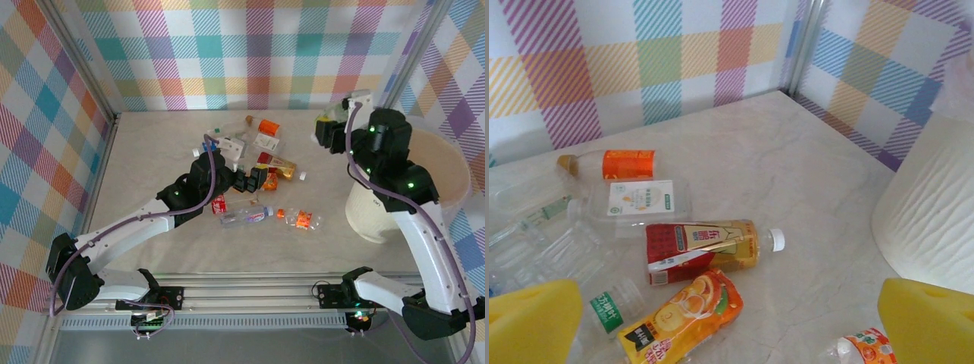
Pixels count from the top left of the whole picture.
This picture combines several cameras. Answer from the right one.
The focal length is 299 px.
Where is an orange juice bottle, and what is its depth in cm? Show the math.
Location: (682, 312)
Opposite edges: (667, 302), (697, 345)
Span in the image = √((697 − 667)² + (345 − 302)²) = 52 px
Real span ≈ 5.2 cm
Depth = focal length × real span / span in the image = 299 × 5.2 / 52 = 29.9 cm
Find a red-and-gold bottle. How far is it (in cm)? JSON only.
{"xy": [703, 251], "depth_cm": 35.1}
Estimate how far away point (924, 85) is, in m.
0.576
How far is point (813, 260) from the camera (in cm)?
43.4
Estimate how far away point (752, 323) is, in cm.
36.0
